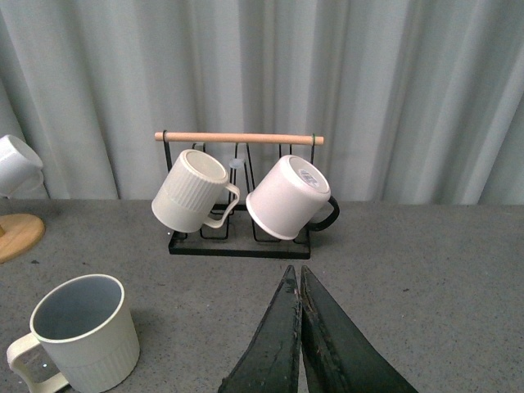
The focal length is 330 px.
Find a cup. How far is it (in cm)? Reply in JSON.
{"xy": [195, 182], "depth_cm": 42.5}
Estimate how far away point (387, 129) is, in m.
0.599
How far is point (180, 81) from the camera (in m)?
0.549
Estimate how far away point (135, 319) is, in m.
0.411
